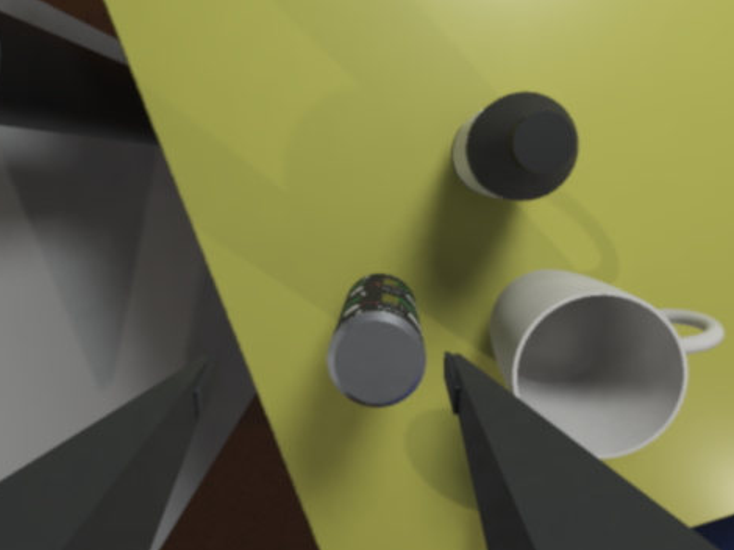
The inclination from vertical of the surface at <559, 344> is 90 degrees.
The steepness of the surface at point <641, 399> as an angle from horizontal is 89 degrees.
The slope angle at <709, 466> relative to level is 0 degrees.
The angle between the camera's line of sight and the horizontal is 80 degrees.
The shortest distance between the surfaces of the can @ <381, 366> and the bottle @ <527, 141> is 83 mm.
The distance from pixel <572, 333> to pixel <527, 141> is 203 mm.
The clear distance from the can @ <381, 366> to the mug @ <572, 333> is 50 mm.
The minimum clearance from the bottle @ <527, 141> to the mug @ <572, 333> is 56 mm.
